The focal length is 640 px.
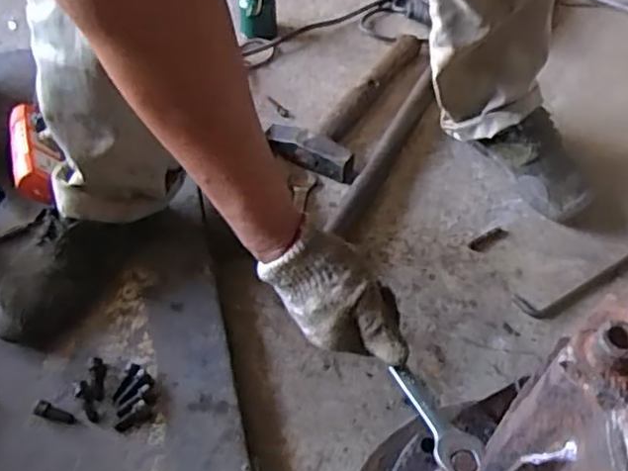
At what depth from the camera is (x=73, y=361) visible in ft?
2.350

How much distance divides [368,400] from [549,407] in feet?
1.567

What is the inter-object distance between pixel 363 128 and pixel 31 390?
58.5 centimetres

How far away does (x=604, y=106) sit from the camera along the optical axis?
1.035 m

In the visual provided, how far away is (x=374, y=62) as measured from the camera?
107.6 centimetres

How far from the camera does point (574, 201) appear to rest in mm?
861

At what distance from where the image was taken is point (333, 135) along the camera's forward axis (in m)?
0.939

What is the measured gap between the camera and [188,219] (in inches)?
33.22

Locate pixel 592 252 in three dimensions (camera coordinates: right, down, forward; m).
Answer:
(0.373, 0.024, 0.855)

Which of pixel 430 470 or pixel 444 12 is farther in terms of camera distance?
pixel 444 12

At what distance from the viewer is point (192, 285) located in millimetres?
773

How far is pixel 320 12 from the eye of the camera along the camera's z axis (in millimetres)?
1189

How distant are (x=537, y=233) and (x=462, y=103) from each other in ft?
0.665

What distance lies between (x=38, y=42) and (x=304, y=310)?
1.092ft

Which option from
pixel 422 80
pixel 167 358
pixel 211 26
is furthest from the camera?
pixel 422 80

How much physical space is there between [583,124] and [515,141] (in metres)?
0.168

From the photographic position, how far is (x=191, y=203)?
2.806 ft

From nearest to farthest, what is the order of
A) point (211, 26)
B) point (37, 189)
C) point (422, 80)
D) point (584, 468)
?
point (584, 468) → point (211, 26) → point (37, 189) → point (422, 80)

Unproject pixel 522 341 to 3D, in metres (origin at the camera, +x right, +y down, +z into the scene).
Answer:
(0.252, 0.129, 0.765)

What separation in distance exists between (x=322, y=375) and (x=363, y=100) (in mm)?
459

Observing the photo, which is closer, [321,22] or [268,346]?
[268,346]

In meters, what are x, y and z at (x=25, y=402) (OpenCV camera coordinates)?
(-0.305, 0.177, 0.673)

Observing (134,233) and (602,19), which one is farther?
(602,19)
